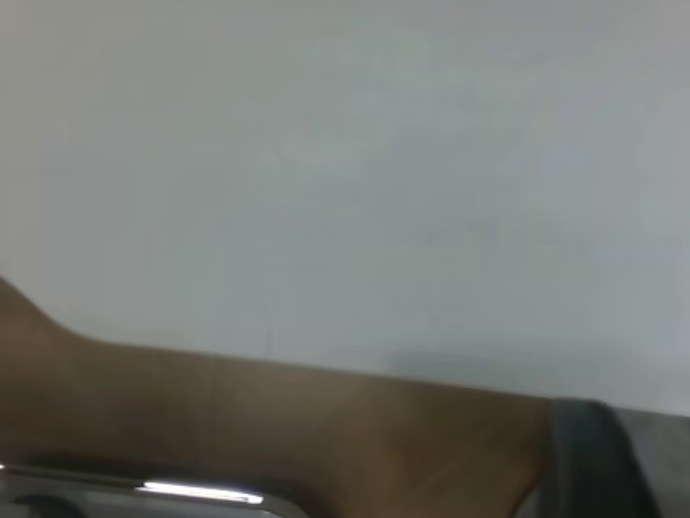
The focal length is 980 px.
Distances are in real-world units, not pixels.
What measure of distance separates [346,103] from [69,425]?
610mm

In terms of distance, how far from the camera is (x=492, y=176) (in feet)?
1.291

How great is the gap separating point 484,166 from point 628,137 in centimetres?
5.9

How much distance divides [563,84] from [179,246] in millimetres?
169

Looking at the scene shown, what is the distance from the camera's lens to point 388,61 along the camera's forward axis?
1.302 feet

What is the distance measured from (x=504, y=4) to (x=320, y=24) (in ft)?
0.248

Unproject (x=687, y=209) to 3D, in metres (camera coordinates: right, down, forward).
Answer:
(0.137, -0.020, 0.393)

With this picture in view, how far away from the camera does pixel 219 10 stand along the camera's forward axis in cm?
39.8

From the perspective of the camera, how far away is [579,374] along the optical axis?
0.388 meters

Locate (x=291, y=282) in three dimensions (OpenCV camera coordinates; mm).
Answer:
(-21, 9, 390)

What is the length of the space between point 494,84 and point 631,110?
0.183 feet

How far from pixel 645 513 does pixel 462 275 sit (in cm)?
29.3

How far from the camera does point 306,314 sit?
0.389 m

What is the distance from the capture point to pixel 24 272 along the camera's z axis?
0.389m

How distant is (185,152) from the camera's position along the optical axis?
39.3 centimetres

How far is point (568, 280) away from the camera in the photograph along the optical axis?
1.281ft

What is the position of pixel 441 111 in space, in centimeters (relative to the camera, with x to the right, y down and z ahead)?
(3.9, -6.0, 39.5)

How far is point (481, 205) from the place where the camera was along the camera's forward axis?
39.3cm
